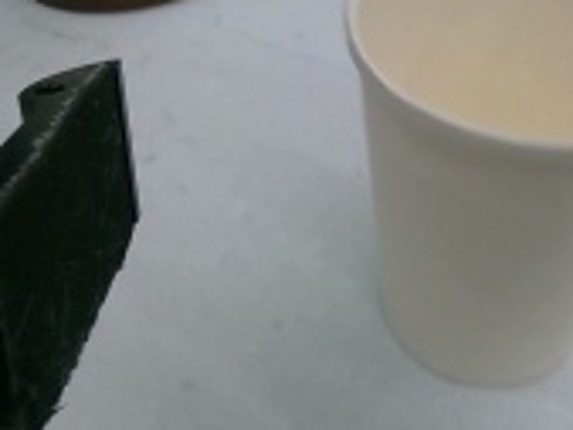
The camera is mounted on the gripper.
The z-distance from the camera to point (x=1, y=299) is 0.073 m.
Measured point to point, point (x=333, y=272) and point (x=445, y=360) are 0.044 m apart.
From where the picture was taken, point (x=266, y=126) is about 0.259 m away.
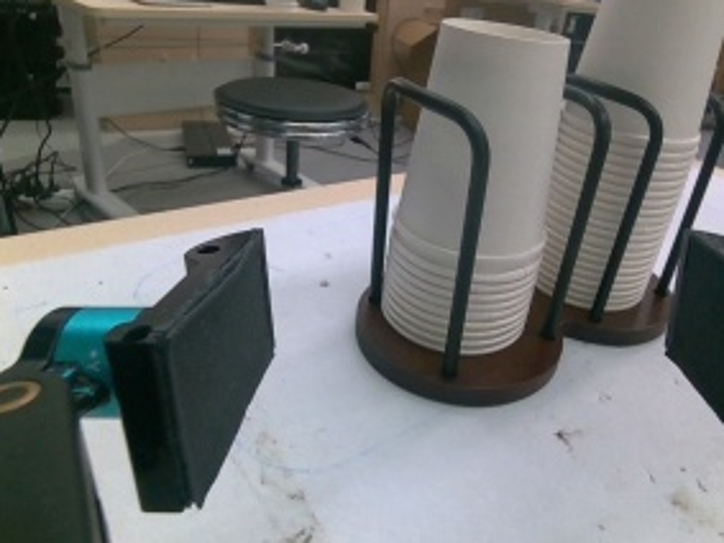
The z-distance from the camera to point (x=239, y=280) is 0.093 m.
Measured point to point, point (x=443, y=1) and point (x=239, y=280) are 2.936 m apart.
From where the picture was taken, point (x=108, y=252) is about 0.338 m away.
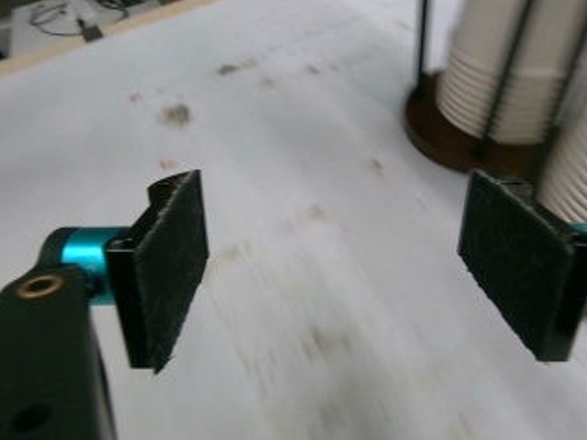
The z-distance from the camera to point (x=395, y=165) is 0.244 m.
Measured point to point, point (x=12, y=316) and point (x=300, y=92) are 0.270 m apart.
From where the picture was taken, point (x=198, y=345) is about 0.186 m away.
